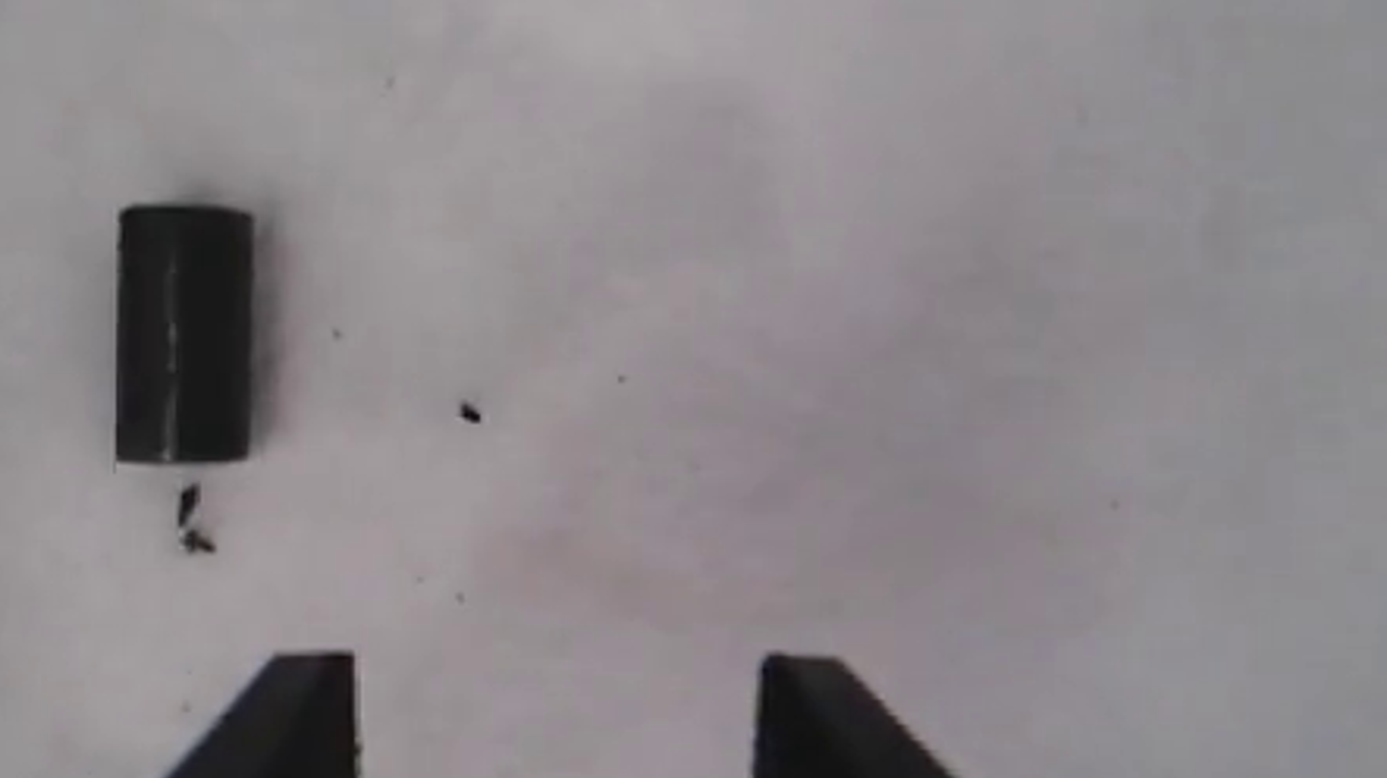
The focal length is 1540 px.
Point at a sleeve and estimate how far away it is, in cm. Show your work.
Location: (183, 330)
Opposite edges: (186, 205), (186, 462)
Size in pixels = 462 - 205 = 257 px
True size ≈ 3.8 cm
Distance from the camera = focal length × true size / size in pixels = 1540 × 3.8 / 257 = 22.8 cm
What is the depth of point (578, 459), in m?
0.273
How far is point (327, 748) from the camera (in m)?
0.102
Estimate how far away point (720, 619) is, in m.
0.270
